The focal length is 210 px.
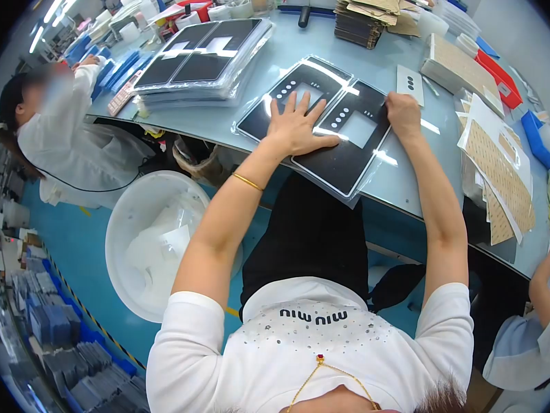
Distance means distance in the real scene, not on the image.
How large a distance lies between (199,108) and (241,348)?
0.464 metres

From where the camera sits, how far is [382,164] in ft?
1.185

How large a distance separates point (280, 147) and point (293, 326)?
0.871 feet

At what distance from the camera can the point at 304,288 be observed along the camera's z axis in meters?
0.406

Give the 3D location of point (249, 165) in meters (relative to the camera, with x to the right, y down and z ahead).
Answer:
(-0.039, -0.063, 0.324)

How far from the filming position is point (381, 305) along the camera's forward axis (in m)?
0.704

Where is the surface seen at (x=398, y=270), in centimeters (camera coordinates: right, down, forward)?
(52.0, 26.9, 75.4)

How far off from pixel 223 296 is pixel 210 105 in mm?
379

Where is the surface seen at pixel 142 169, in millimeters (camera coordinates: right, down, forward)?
(-529, -151, 714)

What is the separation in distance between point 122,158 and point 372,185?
955 mm

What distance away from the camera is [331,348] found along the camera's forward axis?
213 mm

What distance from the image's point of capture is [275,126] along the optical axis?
0.365 metres

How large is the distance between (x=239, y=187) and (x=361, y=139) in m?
0.253

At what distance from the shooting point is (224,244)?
0.974 feet

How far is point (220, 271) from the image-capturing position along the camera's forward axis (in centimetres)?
27.1

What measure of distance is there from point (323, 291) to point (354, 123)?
348 millimetres

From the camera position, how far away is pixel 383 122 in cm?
38.3

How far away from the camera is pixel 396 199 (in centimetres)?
34.7
